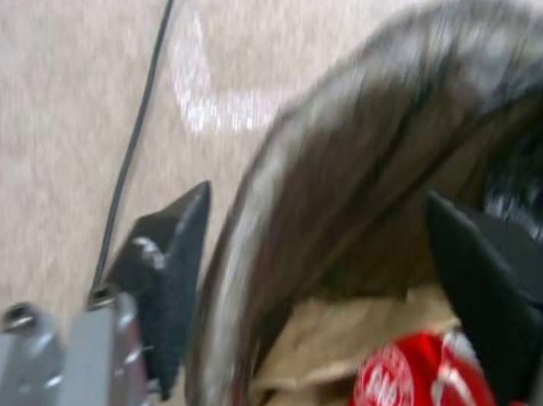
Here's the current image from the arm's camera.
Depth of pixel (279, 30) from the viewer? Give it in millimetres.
534 millimetres

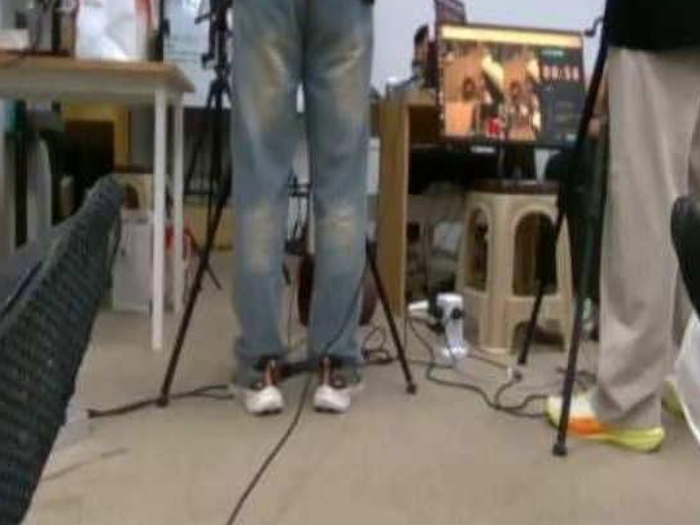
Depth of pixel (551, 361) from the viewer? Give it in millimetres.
2320 millimetres

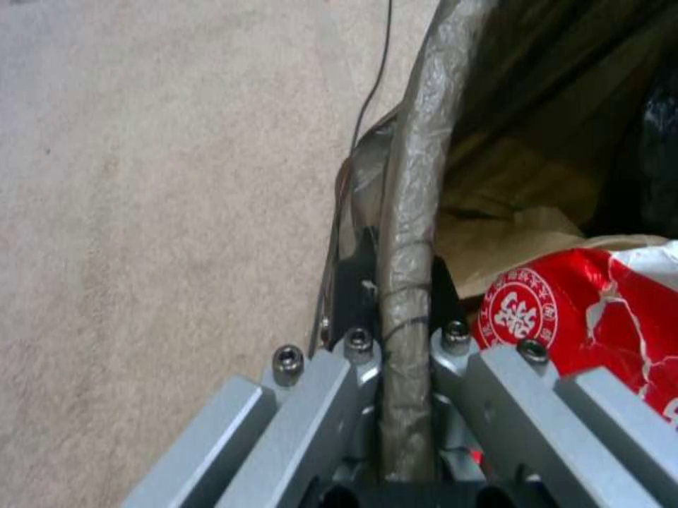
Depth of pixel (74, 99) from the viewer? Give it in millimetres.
742 millimetres

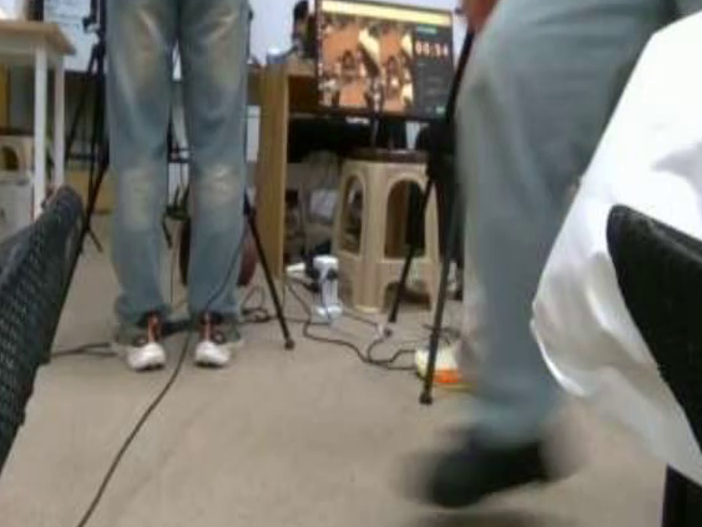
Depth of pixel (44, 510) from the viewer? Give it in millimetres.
1005 millimetres

